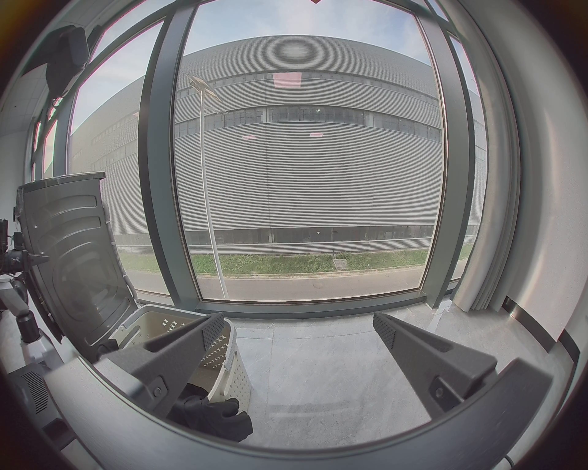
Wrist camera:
**Question:** Estimate depth: the point at <285, 267>. Report lengths in cm.
**Answer:** 79.6 cm

**Question:** What's the depth of the point at <255, 148> in this frame? Report lengths in cm.
**Answer:** 61.5 cm

**Question:** Estimate depth: the point at <380, 248>. Report lengths in cm.
**Answer:** 77.6 cm

**Question:** How far is the point at <331, 334> from where the picture was taken? Report lengths in cm.
**Answer:** 69.3 cm

**Question:** Given 100 cm, is the point at <293, 221> nearer the camera than that?
**Answer:** Yes

**Question:** So how far is the point at <331, 334> from the point at <295, 350>? Report lengths in cm.
**Answer:** 19.0 cm

